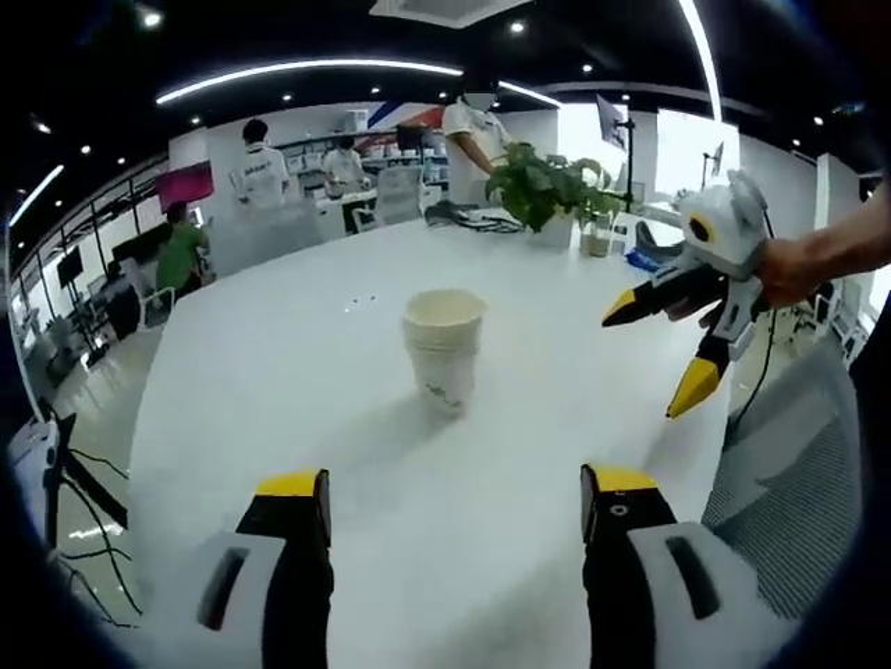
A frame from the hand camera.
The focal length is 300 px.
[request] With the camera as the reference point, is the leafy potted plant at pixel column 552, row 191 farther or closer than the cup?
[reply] farther
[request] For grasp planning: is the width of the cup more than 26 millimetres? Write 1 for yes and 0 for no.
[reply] 1
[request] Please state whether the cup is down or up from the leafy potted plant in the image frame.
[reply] down
